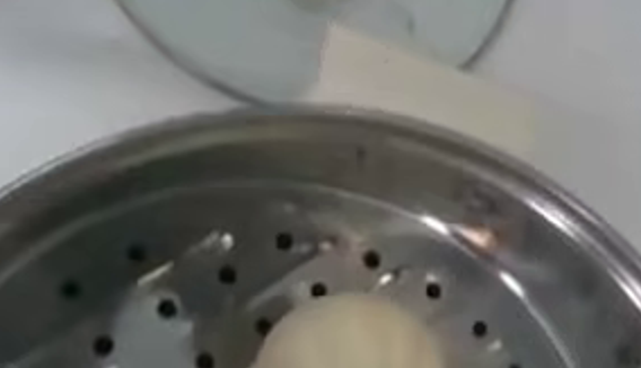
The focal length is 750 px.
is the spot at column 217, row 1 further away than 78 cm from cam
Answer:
no
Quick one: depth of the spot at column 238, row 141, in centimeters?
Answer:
21.4 cm
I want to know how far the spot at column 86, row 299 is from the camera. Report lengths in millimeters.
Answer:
255 mm
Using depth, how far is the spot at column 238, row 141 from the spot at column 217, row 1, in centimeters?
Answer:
24.7 cm
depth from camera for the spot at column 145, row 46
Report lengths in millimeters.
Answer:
428 mm
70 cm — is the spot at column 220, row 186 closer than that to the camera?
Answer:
yes
